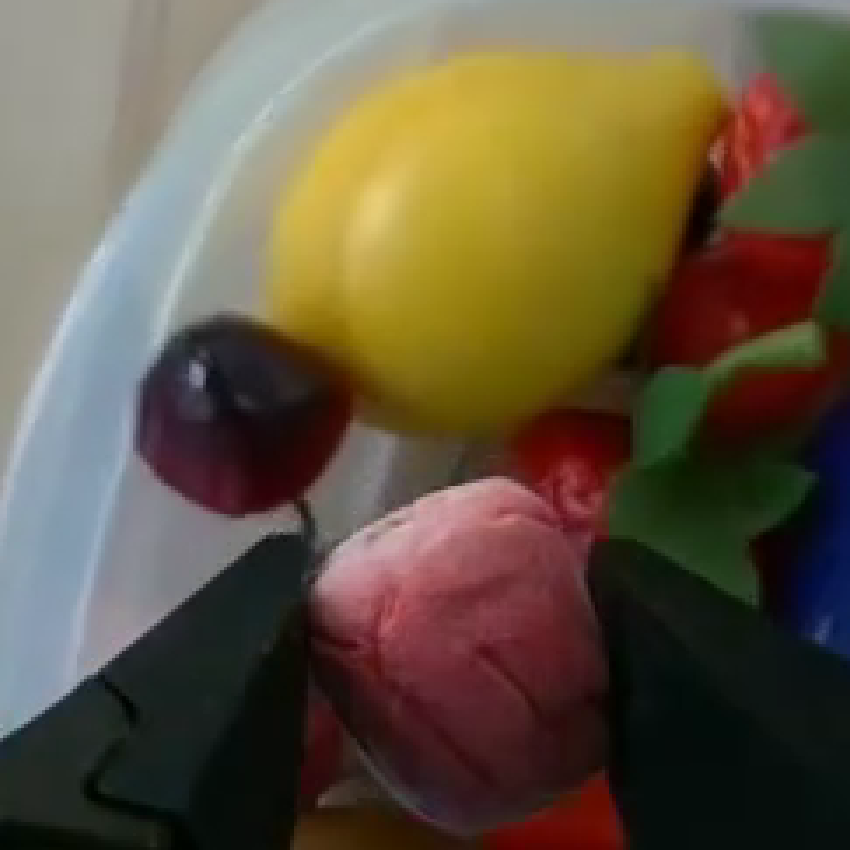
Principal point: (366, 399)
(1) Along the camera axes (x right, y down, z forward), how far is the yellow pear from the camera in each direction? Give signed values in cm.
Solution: (1.2, -1.7, 11.7)
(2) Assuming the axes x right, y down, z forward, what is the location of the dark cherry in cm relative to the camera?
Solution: (-1.3, 0.1, 11.5)
